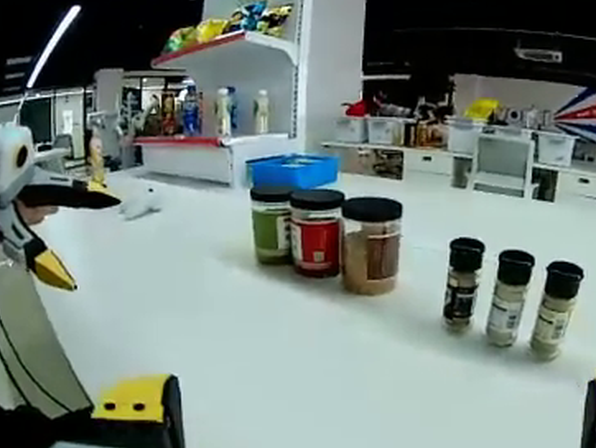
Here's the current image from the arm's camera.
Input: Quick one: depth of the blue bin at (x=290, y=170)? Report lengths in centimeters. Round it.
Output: 107 centimeters.
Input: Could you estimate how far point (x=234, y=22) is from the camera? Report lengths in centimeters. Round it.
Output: 111 centimeters.
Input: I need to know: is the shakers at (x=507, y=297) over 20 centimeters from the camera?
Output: Yes.
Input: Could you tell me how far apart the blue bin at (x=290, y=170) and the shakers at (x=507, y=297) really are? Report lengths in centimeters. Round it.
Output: 84 centimeters.
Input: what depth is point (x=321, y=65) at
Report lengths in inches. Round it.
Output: 122 inches.
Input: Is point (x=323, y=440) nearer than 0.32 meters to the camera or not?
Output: Yes.
